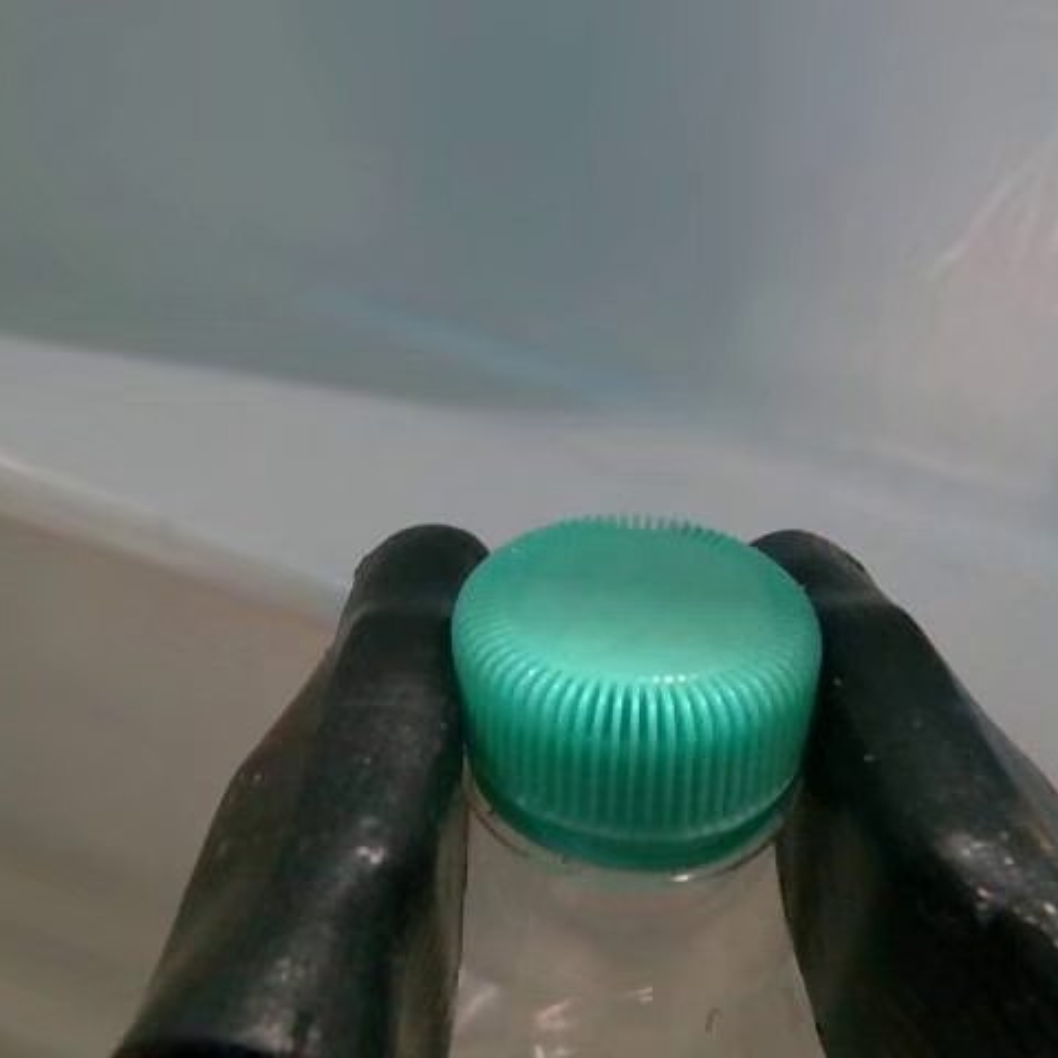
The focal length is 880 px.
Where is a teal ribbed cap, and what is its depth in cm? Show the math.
Location: (638, 655)
Edges: (463, 694), (814, 694)
Apparent size = 814 - 463 = 351 px
Physical size ≈ 2.7 cm
Distance from the camera = focal length × physical size / apparent size = 880 × 2.7 / 351 = 6.8 cm
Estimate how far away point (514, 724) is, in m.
0.066
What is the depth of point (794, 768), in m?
0.070
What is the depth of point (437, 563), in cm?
8.1
